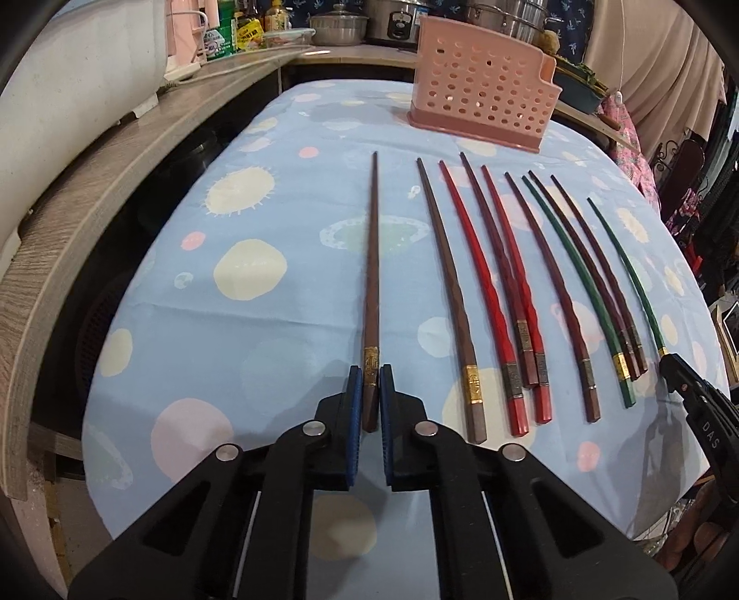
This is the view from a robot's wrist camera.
<question>Does point <287, 288> sit beyond the 10 in mark from the camera?</question>
<answer>No.</answer>
<question>Which is more close to camera, point <243, 389> or point <294, 264>?</question>
<answer>point <243, 389></answer>
<question>I need to know: is point <488, 201> nearer the camera than point <510, 403> is?</question>
<answer>No.</answer>
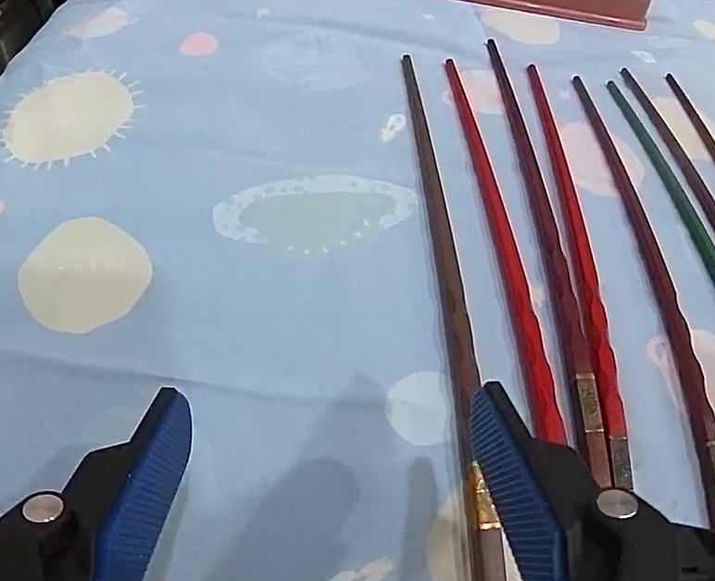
<question>Does point <581, 144> sit beyond the 5 in mark from the camera?</question>
<answer>Yes.</answer>
<question>Which is more close to camera, point <568, 370> or point <102, 39>?</question>
<answer>point <568, 370></answer>
<question>I need to know: is point <394, 435> nearer the camera than point <587, 230> is?</question>
<answer>Yes.</answer>
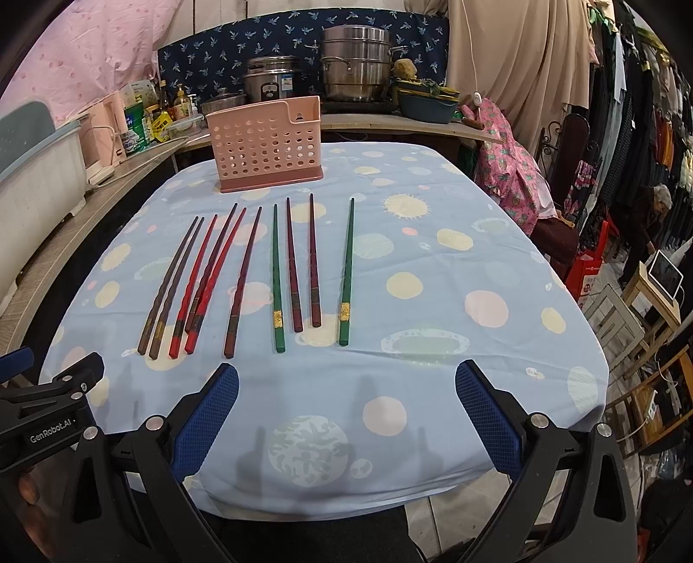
<question>Does point <329, 224> sit beyond the 20 in mark from the camera?</question>
<answer>No.</answer>
<question>Which is more close to camera, point <481, 386> or point <500, 90>?</question>
<answer>point <481, 386></answer>
<question>I need to know: is point <359, 393> nearer the camera than point <545, 128> is?</question>
<answer>Yes.</answer>
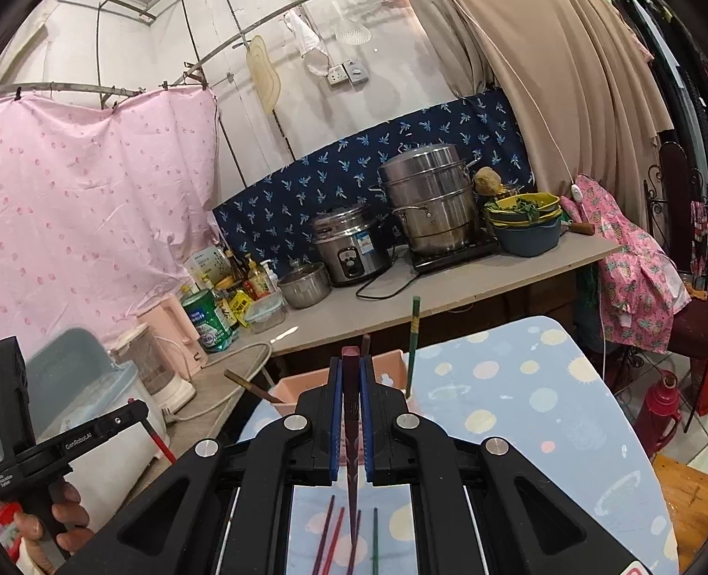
<question>Does point <190, 200> sit beyond the 80 in mark from the camera?</question>
<answer>No.</answer>
<question>Which is more close to camera, point <583, 425> or point <502, 306>?</question>
<answer>point <583, 425></answer>
<question>I need to know: is point <418, 83> nearer the camera than point <126, 223> is?</question>
<answer>No.</answer>
